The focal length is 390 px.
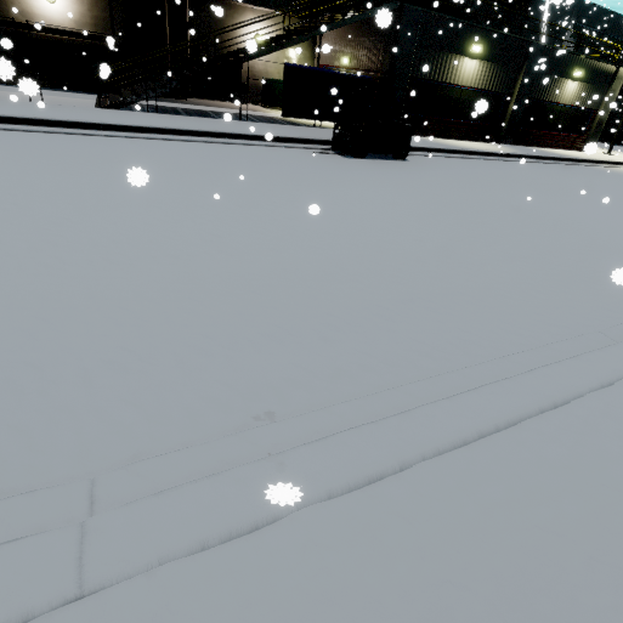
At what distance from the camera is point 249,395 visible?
10.1 ft

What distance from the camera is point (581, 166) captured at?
59.0 feet

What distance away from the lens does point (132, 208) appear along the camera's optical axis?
6.15 metres

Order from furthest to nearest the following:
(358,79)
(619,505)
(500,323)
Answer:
(358,79)
(500,323)
(619,505)

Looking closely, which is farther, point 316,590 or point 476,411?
point 476,411

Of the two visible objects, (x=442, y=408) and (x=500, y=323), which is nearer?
(x=442, y=408)

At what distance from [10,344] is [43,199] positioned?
373 centimetres

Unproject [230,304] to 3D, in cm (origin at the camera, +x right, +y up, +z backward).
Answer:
(-83, 9, -412)

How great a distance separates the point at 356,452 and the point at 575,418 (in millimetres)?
1736

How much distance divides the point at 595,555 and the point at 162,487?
91.9 inches

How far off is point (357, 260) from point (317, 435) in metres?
3.17

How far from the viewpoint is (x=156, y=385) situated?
3.08 m

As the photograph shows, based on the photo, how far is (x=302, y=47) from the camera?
69.8ft

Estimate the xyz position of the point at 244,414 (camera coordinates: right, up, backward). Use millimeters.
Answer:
(-471, -733, -2917)

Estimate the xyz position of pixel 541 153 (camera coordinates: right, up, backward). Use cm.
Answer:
(1172, 807, -1841)

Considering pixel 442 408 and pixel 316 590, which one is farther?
pixel 442 408

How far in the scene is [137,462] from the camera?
8.05 ft

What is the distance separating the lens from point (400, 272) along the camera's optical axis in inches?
205

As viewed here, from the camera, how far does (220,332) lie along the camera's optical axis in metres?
3.71

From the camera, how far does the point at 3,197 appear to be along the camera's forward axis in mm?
5953

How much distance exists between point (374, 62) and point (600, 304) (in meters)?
16.7

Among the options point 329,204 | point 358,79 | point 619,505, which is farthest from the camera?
point 358,79

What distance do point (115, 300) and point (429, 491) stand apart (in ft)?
10.9
